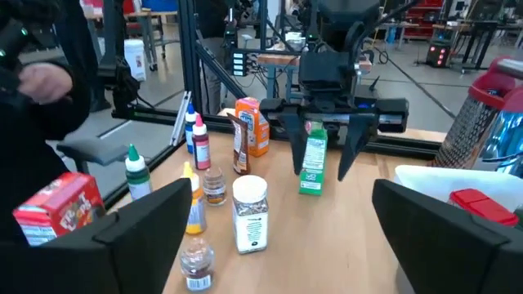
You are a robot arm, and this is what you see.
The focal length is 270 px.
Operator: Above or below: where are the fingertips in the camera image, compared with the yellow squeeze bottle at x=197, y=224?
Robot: The fingertips appear above the yellow squeeze bottle at x=197, y=224 in the camera image.
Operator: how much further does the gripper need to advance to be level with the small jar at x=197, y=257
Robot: Roughly 14.3 cm ahead of the tips.
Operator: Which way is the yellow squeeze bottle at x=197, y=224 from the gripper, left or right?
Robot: Should be left.
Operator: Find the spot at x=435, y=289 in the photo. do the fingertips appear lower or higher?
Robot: In the photo, the fingertips appear higher than the spot at x=435, y=289.
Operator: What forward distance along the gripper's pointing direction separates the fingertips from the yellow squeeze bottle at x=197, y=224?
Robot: The yellow squeeze bottle at x=197, y=224: 23.4 cm.
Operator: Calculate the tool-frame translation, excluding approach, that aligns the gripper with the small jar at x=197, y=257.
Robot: Shift 8.3 cm left and 17.2 cm down.
